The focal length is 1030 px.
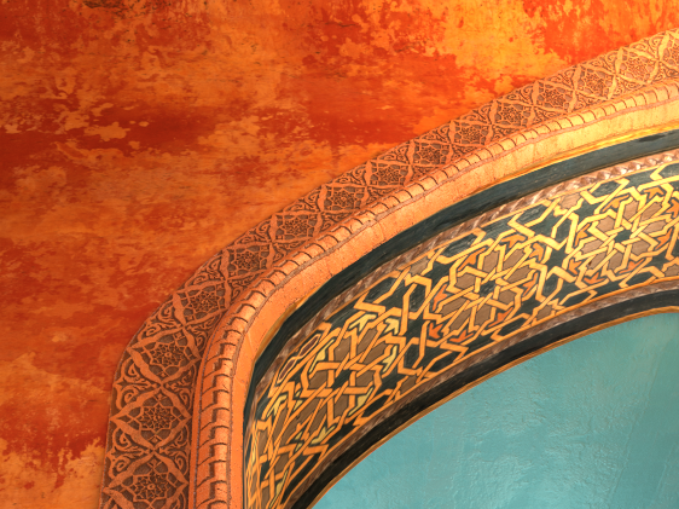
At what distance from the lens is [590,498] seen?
575cm

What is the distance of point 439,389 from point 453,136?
3.55 ft

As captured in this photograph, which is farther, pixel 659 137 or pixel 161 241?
pixel 659 137

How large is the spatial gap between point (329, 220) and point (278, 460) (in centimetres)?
78

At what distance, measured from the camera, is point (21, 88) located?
369cm

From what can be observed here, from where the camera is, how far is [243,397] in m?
2.76

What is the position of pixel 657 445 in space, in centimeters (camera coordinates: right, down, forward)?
(174, 105, 545)

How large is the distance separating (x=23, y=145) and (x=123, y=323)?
827 mm

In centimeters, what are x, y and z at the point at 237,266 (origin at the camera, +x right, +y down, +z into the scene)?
(-28, 4, 310)

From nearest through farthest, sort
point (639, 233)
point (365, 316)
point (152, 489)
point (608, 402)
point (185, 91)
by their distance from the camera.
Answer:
point (152, 489), point (365, 316), point (185, 91), point (639, 233), point (608, 402)

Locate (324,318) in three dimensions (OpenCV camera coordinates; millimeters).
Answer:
(-41, 197, 3275)

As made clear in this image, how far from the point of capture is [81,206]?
3.31 meters

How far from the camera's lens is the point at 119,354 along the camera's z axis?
113 inches

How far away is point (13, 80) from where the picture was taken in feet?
12.2

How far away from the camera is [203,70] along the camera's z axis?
378 cm

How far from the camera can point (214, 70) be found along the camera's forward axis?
379 cm

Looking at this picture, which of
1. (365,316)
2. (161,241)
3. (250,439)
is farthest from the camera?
(365,316)

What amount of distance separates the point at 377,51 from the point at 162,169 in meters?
0.91

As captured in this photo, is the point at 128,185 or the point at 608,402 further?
the point at 608,402

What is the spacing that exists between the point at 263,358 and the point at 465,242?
962 mm

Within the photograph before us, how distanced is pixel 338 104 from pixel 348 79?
13cm

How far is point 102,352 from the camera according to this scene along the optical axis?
2.87 metres

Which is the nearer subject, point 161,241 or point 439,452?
point 161,241
